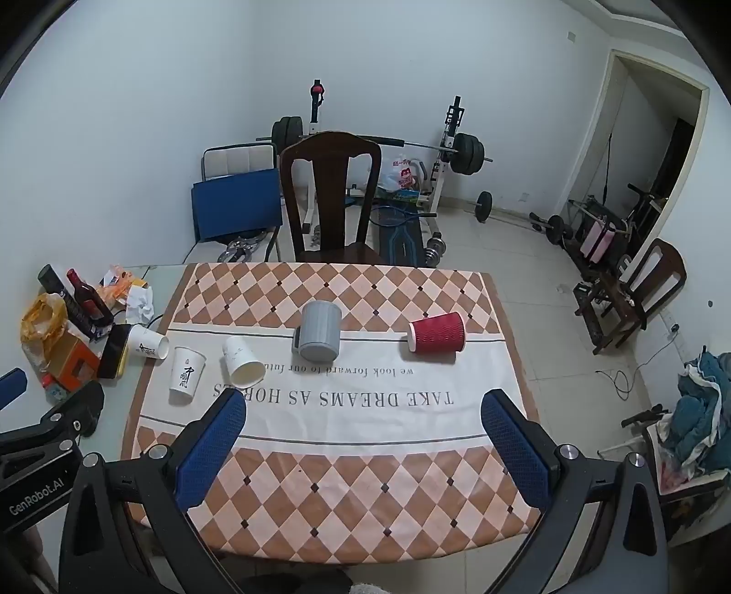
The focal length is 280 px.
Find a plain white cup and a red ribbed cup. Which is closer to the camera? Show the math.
Plain white cup: at (143, 341), depth: about 48.8 cm
Red ribbed cup: at (442, 332), depth: about 56.7 cm
Depths: 48.8 < 56.7
Answer: plain white cup
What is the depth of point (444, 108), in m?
1.78
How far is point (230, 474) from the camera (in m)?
0.41
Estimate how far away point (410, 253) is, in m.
1.81
